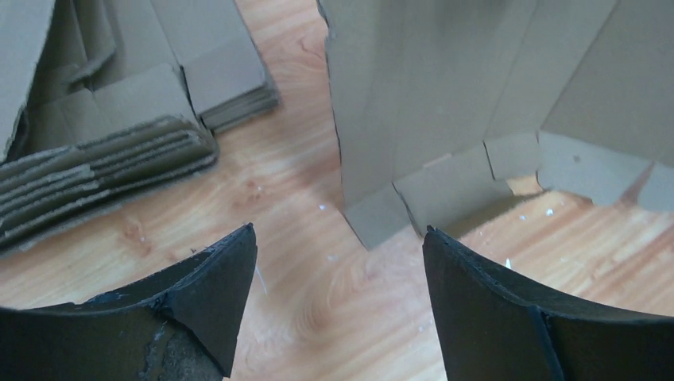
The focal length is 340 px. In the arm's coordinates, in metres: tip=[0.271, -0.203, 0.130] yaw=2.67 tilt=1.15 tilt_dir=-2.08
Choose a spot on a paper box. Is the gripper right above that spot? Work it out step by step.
Paper box: at (492, 91)
Spot straight below the gripper: (326, 256)
Error right in the picture ≈ 0.113 m
Error up in the picture ≈ 0.113 m
Picture right, in the arm's axes = (cos(yaw), sin(yaw)) = (cos(2.67), sin(2.67)) = (-0.891, 0.454)
Picture up, in the arm's axes = (-sin(yaw), cos(yaw)) = (-0.454, -0.891)
Move = error right × picture right + error up × picture up = 0.113 × (-0.891, 0.454) + 0.113 × (-0.454, -0.891) = (-0.152, -0.049) m
New position = tip + move = (0.271, -0.203) + (-0.152, -0.049) = (0.119, -0.252) m
Distance to move = √((-0.152)² + (-0.049)²) = 0.160 m
Lined up (within 0.02 m)? 0.160 ≥ 0.02, so no
